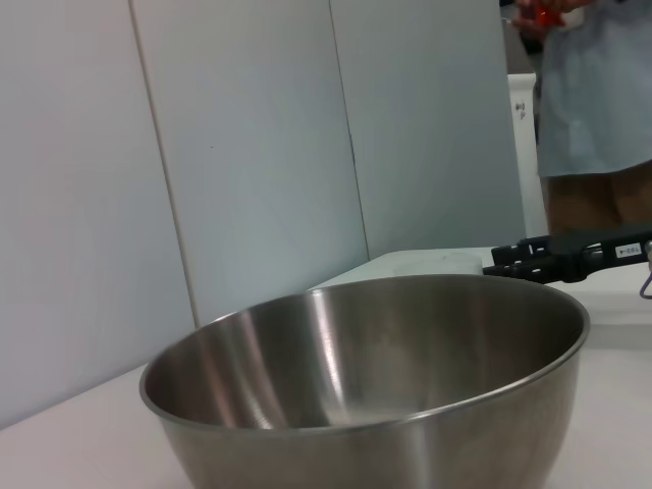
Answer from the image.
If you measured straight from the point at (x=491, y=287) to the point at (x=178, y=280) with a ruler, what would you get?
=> ~40.4 cm
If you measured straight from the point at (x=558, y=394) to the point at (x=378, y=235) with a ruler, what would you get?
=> ~76.2 cm
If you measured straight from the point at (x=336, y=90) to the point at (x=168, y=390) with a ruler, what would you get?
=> ~71.1 cm
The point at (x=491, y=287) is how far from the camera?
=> ~38.2 cm
